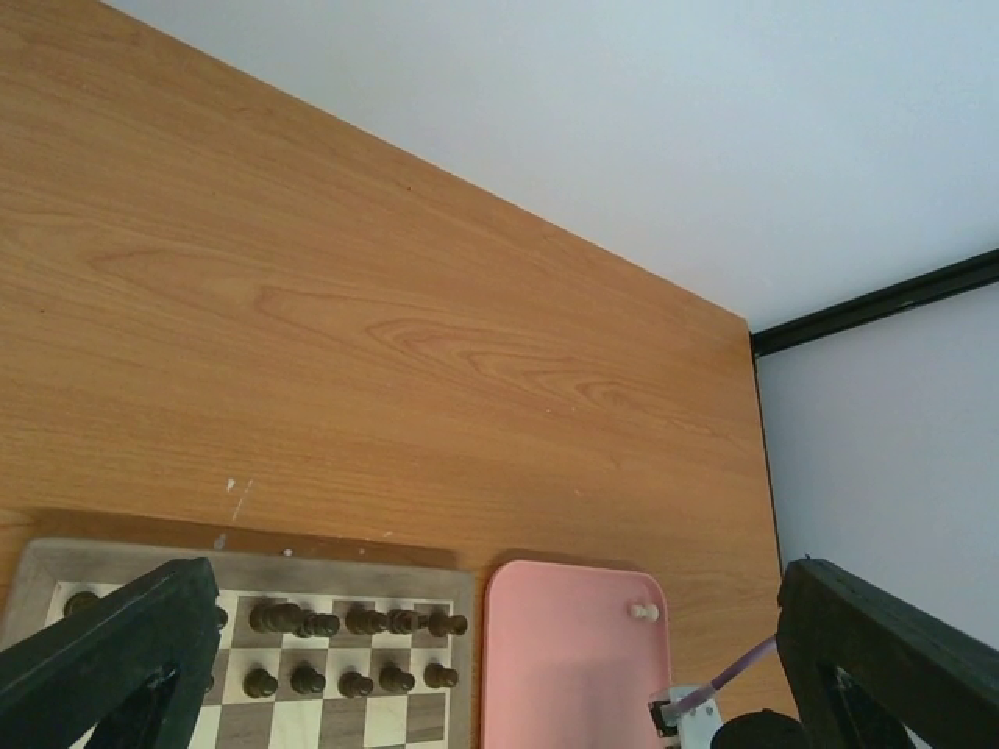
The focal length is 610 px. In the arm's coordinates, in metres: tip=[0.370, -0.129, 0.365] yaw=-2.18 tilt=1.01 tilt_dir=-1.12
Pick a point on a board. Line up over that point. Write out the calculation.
Board: at (425, 718)
Spot straight below the gripper: (133, 619)
Error right in the image ≈ 0.189 m
Error up in the image ≈ -0.061 m
Image right, in the arm's axes = (cos(yaw), sin(yaw)) = (cos(-2.18), sin(-2.18)) = (-0.572, -0.820)
Image up, in the arm's axes = (-sin(yaw), cos(yaw)) = (0.820, -0.572)
Move = error right * image right + error up * image up = 0.189 * (-0.572, -0.820) + (-0.061) * (0.820, -0.572) = (-0.158, -0.120) m
Goal = tip + move = (0.370, -0.129) + (-0.158, -0.120) = (0.212, -0.249) m
Length of the move = sqrt((-0.158)^2 + (-0.120)^2) = 0.198 m
Lined up before moving (within 0.02 m)? 0.198 >= 0.02, so no
